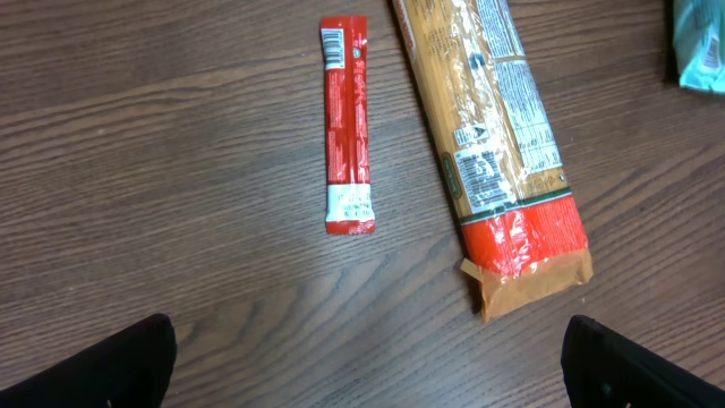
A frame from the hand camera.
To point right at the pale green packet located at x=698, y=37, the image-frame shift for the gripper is up.
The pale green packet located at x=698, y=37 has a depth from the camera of 0.30 meters.
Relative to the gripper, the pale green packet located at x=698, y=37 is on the right.
